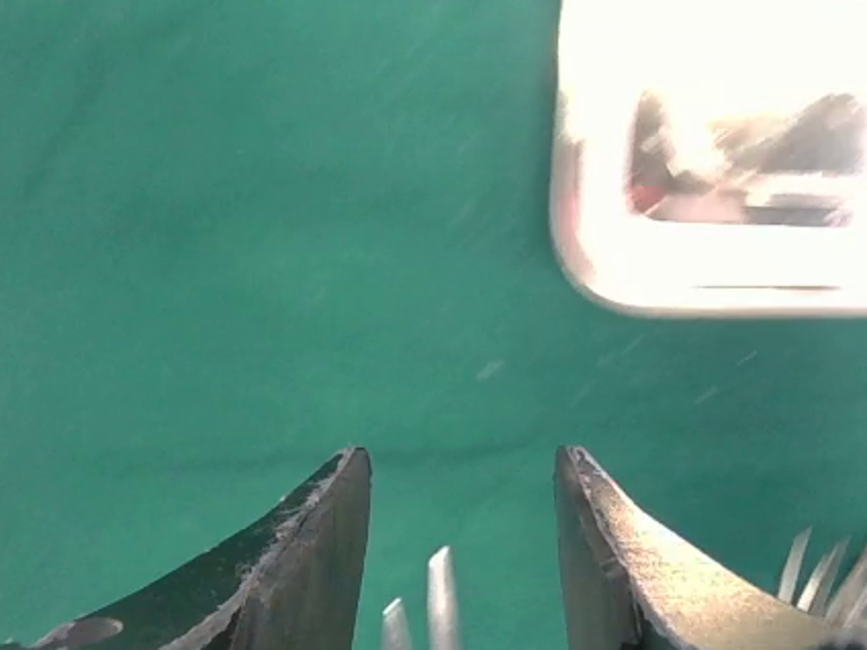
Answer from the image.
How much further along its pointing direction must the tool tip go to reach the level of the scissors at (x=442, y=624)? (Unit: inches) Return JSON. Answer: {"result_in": 1.2}
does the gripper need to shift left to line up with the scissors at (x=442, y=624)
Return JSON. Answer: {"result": true}
